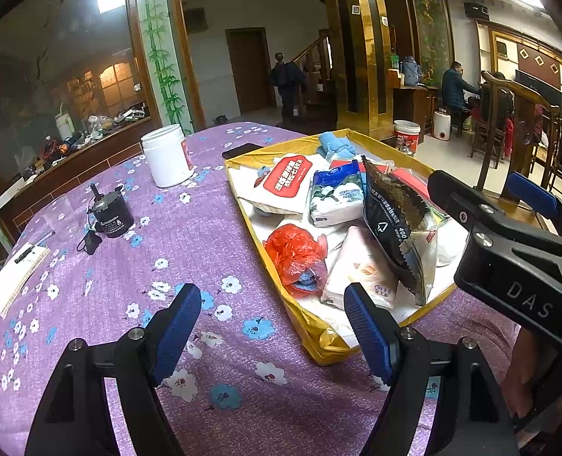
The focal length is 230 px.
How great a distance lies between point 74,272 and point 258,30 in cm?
551.9

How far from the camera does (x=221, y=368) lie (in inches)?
5.63

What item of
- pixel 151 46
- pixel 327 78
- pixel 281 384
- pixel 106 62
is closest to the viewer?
pixel 281 384

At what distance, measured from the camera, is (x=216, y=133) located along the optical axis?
2.218 ft

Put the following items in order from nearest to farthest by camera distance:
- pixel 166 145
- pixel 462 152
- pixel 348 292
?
pixel 348 292 < pixel 166 145 < pixel 462 152

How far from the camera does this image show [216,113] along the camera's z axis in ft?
13.78

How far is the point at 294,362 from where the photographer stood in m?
0.14

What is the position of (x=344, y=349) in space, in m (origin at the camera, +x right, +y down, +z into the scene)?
(0.035, 0.066, 0.111)

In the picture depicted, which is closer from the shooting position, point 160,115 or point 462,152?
point 160,115

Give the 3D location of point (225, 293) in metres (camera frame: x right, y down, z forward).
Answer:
(-0.049, 0.059, 0.200)

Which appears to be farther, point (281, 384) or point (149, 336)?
point (281, 384)

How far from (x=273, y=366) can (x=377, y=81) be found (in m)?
2.31

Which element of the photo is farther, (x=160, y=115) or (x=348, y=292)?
(x=160, y=115)

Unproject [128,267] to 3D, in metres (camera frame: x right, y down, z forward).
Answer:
(-0.184, 0.049, 0.236)

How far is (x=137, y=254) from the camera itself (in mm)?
255

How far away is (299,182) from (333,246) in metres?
0.08

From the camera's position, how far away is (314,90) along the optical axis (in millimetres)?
3209

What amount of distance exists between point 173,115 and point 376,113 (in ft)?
5.72

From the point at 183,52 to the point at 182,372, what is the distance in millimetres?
1419

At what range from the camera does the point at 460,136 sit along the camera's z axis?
2670 mm

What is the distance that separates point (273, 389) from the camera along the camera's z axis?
0.13 m

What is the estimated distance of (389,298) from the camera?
0.14m

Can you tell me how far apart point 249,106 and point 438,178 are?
5.21m
